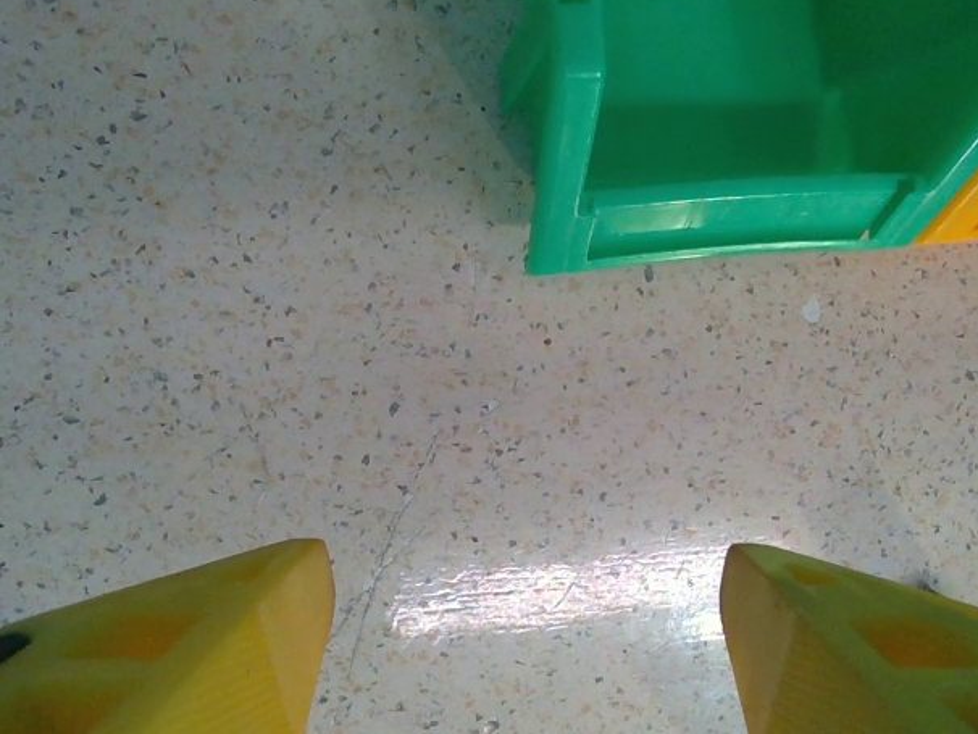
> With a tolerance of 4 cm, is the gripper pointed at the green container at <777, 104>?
no
